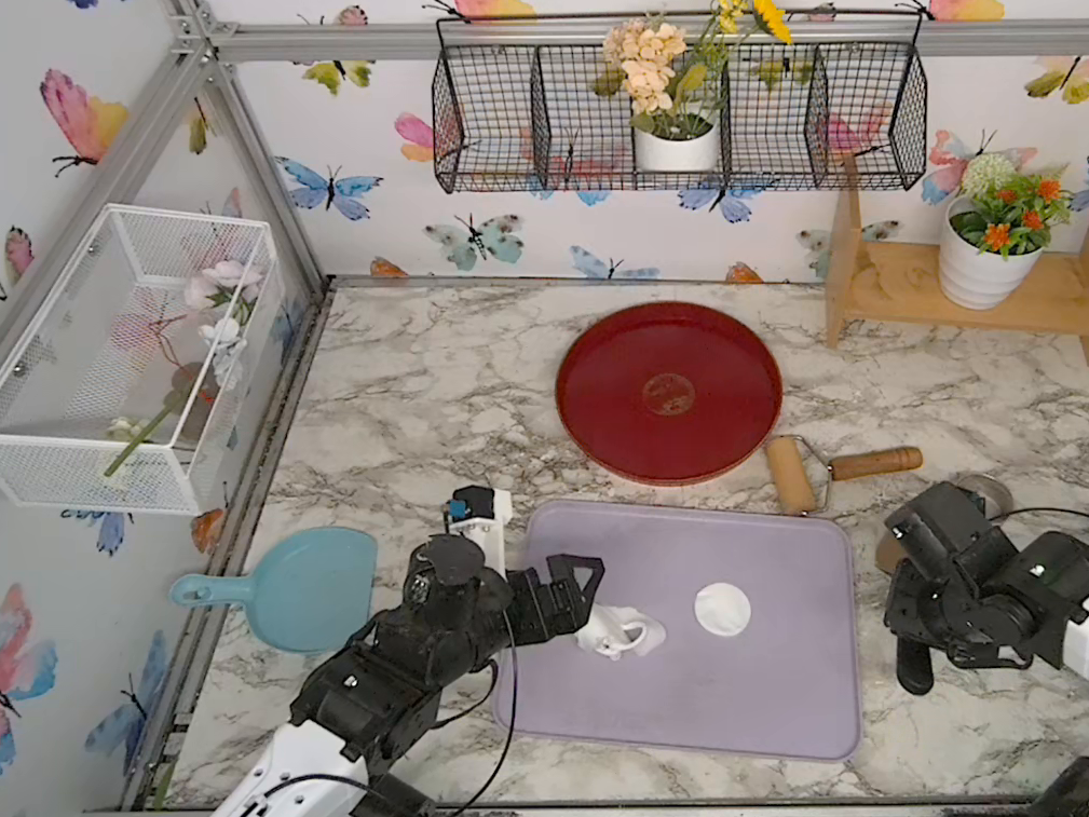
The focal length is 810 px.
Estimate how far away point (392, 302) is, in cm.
122.1
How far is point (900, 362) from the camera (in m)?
1.140
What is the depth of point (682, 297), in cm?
122.4
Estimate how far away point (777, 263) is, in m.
1.237
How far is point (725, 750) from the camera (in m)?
0.818
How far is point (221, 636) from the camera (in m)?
0.895
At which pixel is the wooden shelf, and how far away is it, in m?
(899, 286), 1.130 m
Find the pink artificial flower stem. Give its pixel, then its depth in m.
(231, 283), 0.772 m
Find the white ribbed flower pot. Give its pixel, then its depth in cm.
(971, 278), 105.9 cm
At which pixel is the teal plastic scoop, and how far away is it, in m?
(303, 590), 0.921 m
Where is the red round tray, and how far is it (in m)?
(665, 392), 1.105 m
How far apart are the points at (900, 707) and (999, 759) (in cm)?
10.4
